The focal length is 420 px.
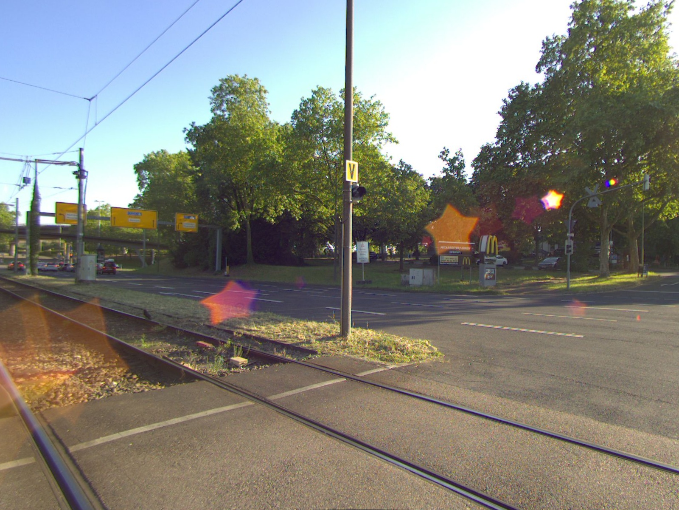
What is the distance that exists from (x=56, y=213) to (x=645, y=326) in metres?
47.2

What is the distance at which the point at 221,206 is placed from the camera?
187 feet

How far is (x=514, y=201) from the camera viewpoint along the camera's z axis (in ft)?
109

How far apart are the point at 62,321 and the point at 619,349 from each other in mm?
12743

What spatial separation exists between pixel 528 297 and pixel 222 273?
112 feet

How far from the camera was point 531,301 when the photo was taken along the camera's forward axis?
17494 mm

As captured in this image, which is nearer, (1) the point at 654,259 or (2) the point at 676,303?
(2) the point at 676,303

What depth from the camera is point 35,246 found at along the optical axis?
38.0m

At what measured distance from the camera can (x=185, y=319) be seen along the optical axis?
11413 mm

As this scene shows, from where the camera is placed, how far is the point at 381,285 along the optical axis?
94.6ft

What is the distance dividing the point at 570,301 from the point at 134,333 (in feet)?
54.6

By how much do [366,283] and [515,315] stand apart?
17.5 m

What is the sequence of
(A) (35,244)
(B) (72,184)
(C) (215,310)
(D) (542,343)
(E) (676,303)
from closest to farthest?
(D) (542,343)
(C) (215,310)
(E) (676,303)
(B) (72,184)
(A) (35,244)

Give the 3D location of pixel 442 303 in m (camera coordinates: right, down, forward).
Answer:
(4.16, 1.89, 16.66)

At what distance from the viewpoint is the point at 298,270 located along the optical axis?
4208 centimetres

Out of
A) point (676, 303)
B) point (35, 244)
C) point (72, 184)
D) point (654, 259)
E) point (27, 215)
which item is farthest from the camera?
point (654, 259)

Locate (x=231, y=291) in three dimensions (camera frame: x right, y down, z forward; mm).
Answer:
(-5499, 1810, 21843)

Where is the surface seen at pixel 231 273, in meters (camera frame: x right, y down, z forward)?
(-11.85, 1.90, 46.67)

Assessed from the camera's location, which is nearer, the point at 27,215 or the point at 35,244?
the point at 35,244

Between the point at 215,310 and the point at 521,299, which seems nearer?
the point at 215,310

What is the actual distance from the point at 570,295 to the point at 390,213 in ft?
65.5

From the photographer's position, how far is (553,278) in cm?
3230

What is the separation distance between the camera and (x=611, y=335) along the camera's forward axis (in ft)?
30.0
